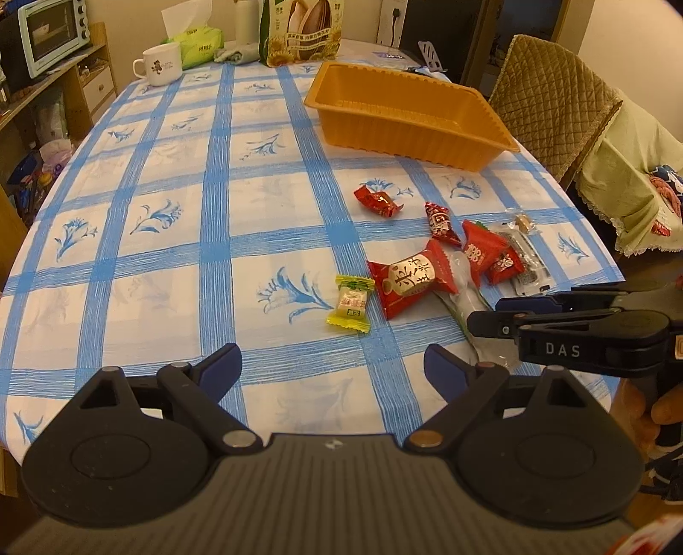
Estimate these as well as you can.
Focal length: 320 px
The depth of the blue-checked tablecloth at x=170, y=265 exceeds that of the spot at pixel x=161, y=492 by 21.9 centimetres.
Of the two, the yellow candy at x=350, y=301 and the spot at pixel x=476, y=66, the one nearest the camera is the yellow candy at x=350, y=301.
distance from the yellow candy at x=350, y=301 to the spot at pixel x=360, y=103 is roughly 38.9 centimetres
